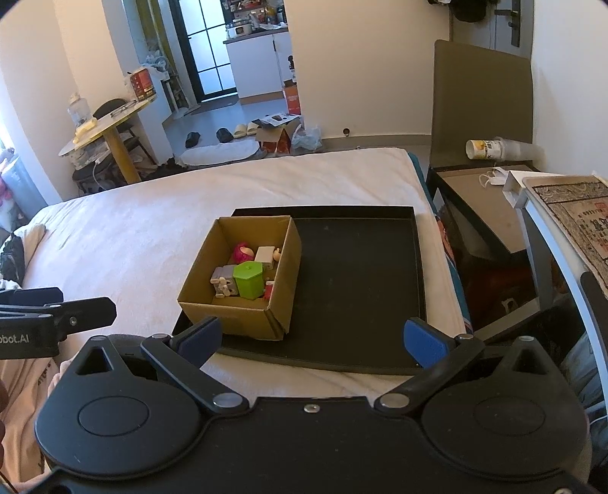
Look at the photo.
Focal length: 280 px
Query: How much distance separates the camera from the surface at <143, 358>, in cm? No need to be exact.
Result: 7
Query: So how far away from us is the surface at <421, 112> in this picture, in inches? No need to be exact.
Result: 59
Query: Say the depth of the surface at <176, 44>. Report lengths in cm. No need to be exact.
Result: 237
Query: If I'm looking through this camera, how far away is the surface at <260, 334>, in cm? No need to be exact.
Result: 40
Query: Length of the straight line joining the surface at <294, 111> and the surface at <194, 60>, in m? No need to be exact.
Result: 1.76
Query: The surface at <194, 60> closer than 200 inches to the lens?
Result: yes
